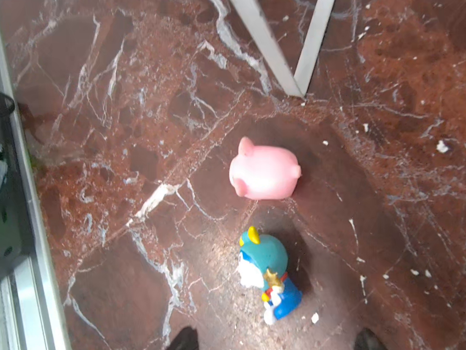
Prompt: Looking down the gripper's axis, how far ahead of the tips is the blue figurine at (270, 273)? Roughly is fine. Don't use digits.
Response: Five centimetres

